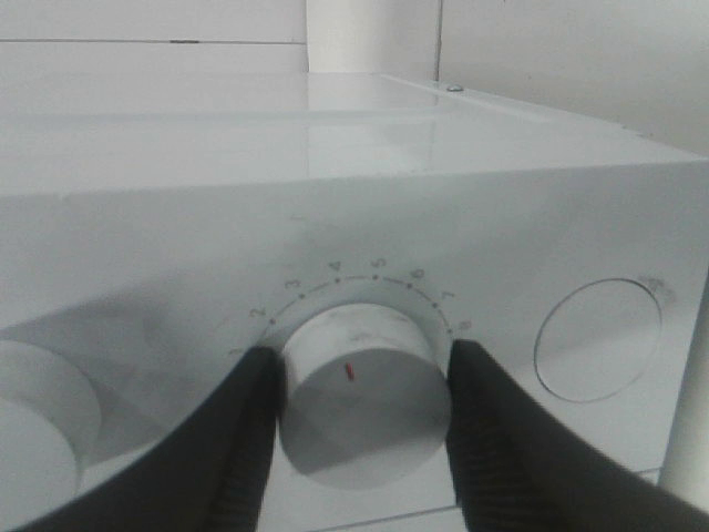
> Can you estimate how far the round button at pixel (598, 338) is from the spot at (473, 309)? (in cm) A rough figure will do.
4 cm
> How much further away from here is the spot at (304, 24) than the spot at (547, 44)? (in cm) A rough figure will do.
48 cm
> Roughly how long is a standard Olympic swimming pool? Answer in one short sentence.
An Olympic swimming pool is 50 metres long.
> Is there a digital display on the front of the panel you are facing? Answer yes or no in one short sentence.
No, there is no digital display in view on the panel.
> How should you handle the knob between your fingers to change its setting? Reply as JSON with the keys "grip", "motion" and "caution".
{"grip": "hold it gently from both sides", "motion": "rotate it slowly about its own axis", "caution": "avoid pulling or squeezing it hard"}
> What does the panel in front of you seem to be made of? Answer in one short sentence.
It seems to be made of smooth white plastic or painted metal.
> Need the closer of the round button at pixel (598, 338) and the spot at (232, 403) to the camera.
the spot at (232, 403)
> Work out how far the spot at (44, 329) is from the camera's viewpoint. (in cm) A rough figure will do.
11 cm
